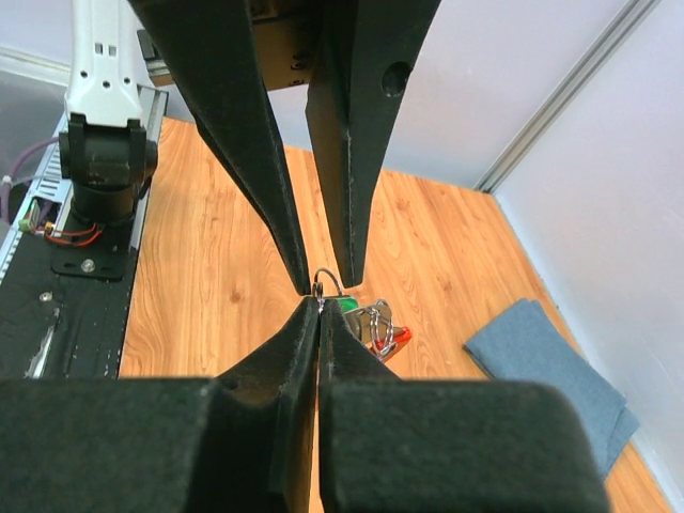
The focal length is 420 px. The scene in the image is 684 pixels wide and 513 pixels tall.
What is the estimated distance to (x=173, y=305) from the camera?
0.471 meters

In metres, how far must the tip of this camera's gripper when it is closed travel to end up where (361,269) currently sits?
0.020

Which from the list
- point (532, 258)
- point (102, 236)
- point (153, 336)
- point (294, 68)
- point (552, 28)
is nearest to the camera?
point (294, 68)

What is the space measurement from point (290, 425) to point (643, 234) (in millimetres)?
796

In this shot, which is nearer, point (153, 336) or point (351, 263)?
point (351, 263)

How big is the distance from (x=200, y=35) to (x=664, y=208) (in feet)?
2.567

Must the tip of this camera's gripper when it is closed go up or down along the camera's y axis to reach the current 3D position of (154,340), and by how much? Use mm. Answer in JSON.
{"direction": "down", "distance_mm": 72}

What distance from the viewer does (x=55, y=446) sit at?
0.099ft

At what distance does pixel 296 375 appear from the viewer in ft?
0.264

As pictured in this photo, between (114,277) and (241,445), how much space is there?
1.564 ft

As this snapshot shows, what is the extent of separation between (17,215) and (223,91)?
1.655ft

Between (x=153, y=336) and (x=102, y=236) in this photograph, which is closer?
(x=153, y=336)

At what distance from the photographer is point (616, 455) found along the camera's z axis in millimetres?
555

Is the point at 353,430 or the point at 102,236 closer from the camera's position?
the point at 353,430

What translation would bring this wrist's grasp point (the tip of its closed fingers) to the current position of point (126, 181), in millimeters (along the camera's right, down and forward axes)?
(-214, -95, 280)

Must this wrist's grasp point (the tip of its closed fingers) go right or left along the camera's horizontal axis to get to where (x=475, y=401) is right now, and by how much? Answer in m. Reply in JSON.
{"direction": "right", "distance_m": 0.017}

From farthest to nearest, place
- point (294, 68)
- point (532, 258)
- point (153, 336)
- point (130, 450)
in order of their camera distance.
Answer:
1. point (532, 258)
2. point (153, 336)
3. point (294, 68)
4. point (130, 450)

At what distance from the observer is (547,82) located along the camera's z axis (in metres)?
0.819

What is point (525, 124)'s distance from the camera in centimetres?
88.8

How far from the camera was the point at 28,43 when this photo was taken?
0.626 m

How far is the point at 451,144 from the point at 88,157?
71.5 cm

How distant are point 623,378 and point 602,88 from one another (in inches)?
20.51

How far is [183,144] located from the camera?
2.145 feet

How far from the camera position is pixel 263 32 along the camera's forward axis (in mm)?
111

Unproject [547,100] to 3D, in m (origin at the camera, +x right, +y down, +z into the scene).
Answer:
(0.429, -0.314, 0.846)

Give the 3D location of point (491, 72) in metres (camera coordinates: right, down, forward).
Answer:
(0.289, -0.344, 0.782)

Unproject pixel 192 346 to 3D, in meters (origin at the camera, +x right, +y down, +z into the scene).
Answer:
(-0.158, 0.101, 0.449)
